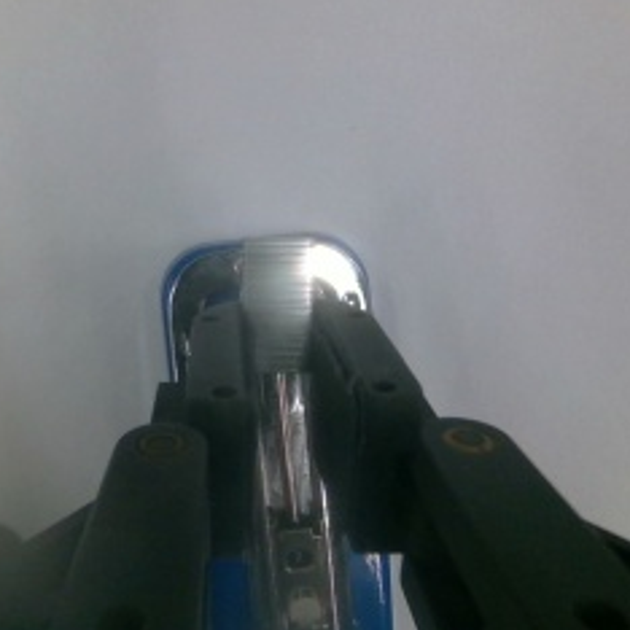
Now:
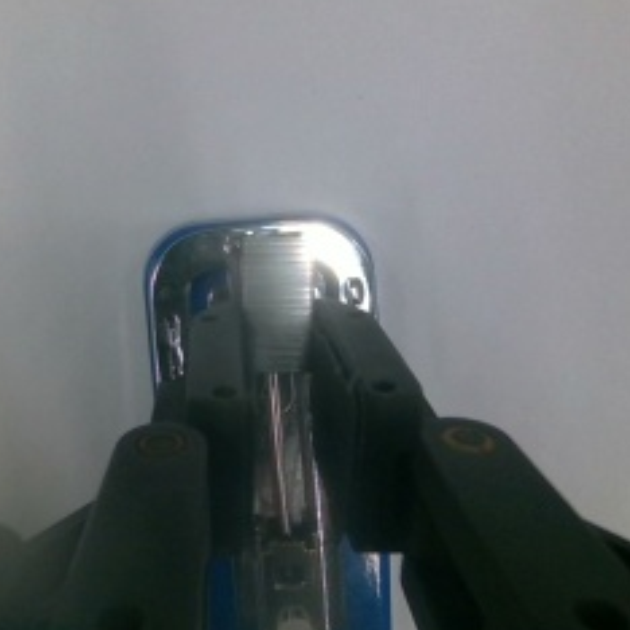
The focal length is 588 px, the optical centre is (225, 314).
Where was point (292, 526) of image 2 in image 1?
[299, 515]
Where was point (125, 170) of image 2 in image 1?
[140, 197]
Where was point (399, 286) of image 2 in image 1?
[395, 298]
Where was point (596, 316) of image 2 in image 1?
[575, 319]
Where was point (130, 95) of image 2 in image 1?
[143, 128]
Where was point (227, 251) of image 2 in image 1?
[237, 270]
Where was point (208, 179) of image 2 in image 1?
[216, 202]
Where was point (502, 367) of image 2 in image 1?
[490, 368]
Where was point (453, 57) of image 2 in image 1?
[437, 87]
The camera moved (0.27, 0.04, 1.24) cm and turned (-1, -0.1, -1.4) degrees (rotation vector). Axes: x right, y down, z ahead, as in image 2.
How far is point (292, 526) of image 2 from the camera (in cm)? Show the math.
Same point in image 1: (299, 515)
Lens distortion: small
Without the rotation = (299, 515) rotated by (1, 0.1, 1.4) degrees = (295, 505)
Parallax in y = 505 - 526 = -21 px
Pixels from centre = 505 - 314 = 191 px
Depth = (focal length · move down - pixels from centre · move ahead) / parallax = (588 · 0.04 - 191 · 1.24) / (-21) = (23.52 - 236.84) / (-21) = -213.32 / (-21) = 10.2 cm
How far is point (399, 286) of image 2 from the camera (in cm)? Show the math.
Same point in image 1: (395, 298)
Lens distortion: small
Without the rotation = (395, 298) rotated by (1, 0.1, 1.4) degrees = (397, 292)
Parallax in y = 292 - 286 = 6 px, too small to triangulate
Depth by eye ≈ 15.0 cm
